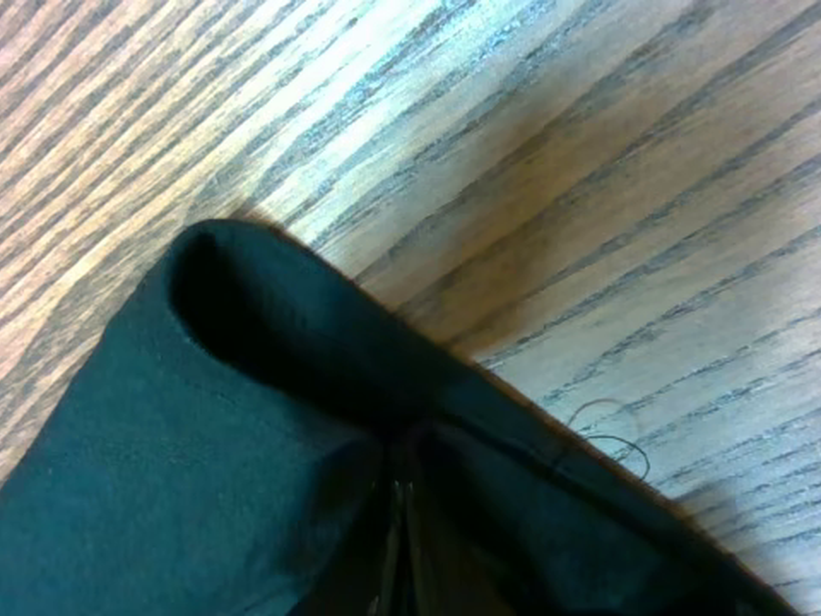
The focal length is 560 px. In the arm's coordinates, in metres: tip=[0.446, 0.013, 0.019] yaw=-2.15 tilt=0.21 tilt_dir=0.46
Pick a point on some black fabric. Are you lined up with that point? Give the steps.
Black fabric: at (192, 502)
Going straight down, the gripper lands at: (420, 444)
Offset right in the image ~ -0.055 m
Offset up in the image ~ -0.023 m
Image right, in the arm's axes = (cos(yaw), sin(yaw)) = (cos(-2.15), sin(-2.15)) = (-0.547, -0.837)
Image up, in the arm's axes = (-sin(yaw), cos(yaw)) = (0.837, -0.547)
Move = offset right * image right + offset up * image up = -0.055 * (-0.547, -0.837) + (-0.023) * (0.837, -0.547) = (0.011, 0.059) m
Target = tip + move = (0.446, 0.013) + (0.011, 0.059) = (0.457, 0.072) m
Length of the move = sqrt(0.011**2 + 0.059**2) = 0.060 m
Lined up (within 0.02 m)? 0.060 >= 0.02, so no
